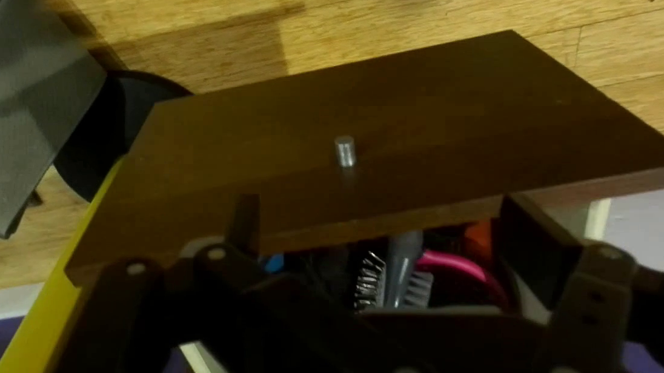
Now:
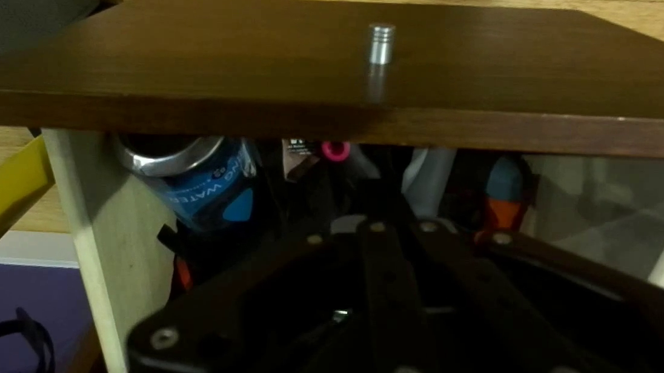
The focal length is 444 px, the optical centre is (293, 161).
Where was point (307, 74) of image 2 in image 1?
[298, 196]
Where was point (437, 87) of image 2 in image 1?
[388, 189]
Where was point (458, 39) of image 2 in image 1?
[406, 112]
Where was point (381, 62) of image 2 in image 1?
[349, 164]
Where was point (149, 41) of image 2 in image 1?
[181, 177]
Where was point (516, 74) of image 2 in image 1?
[445, 156]
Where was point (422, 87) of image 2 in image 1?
[377, 192]
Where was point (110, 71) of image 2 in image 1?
[167, 226]
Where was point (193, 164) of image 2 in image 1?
moved
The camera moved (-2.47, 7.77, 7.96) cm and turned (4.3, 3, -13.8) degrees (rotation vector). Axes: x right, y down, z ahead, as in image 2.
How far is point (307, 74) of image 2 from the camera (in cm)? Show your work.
In image 1: (298, 196)
Lens distortion: small
Without the rotation = (298, 196) rotated by (-4.3, -3, 13.8) degrees = (262, 227)
Parallax in y = 227 - 74 = 153 px
Pixels from centre = 227 - 161 = 66 px
Depth = (focal length · move down - pixels from centre · move ahead) / parallax = (444 · 7.77 - 66 · 7.96) / 153 = (3449.88 - 525.36) / 153 = 2924.52 / 153 = 19.1 cm
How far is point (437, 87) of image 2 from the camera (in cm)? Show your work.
In image 1: (388, 189)
Lens distortion: small
Without the rotation = (388, 189) rotated by (-4.3, -3, 13.8) degrees = (352, 241)
Parallax in y = 241 - 87 = 154 px
Pixels from centre = 241 - 161 = 80 px
Depth = (focal length · move down - pixels from centre · move ahead) / parallax = (444 · 7.77 - 80 · 7.96) / 154 = (3449.88 - 636.8) / 154 = 2813.08 / 154 = 18.3 cm
